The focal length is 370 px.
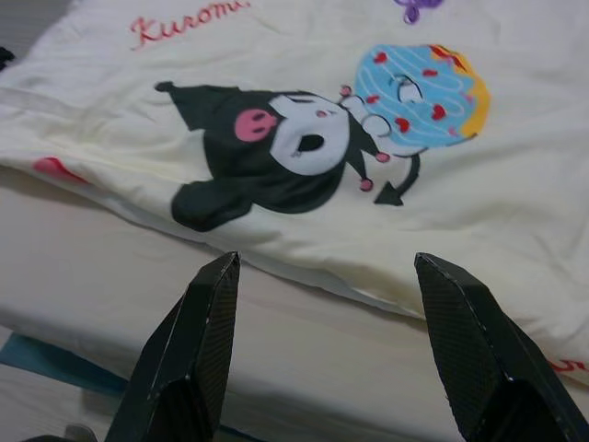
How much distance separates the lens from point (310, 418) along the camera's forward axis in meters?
0.297

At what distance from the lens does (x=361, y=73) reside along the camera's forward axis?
14.02 inches

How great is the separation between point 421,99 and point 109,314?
323mm

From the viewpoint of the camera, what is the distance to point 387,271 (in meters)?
0.259

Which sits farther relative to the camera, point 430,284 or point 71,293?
point 71,293

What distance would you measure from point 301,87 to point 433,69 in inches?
4.90

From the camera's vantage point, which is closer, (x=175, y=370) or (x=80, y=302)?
(x=175, y=370)

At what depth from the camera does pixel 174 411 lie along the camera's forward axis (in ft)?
0.216

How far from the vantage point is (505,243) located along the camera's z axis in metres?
0.261

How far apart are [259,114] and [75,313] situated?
9.25 inches

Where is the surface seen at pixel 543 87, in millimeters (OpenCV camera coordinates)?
(214, -114, 321)

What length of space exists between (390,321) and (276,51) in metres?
0.289

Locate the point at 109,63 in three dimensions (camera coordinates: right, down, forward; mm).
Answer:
(-205, -173, 414)

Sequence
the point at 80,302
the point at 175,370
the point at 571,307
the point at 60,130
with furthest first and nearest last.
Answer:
the point at 60,130 → the point at 80,302 → the point at 571,307 → the point at 175,370

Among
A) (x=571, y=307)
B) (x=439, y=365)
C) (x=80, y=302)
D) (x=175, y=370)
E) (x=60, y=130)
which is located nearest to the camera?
(x=175, y=370)

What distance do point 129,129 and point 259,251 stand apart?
0.185 meters

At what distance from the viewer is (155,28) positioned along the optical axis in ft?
1.424

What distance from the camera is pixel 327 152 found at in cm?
31.1

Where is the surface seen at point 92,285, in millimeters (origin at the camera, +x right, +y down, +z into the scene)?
(-176, 57, 325)

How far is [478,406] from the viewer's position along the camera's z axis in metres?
0.074

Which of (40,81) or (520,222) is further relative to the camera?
(40,81)

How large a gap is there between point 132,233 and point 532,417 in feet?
1.090

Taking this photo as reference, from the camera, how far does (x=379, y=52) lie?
0.368 meters
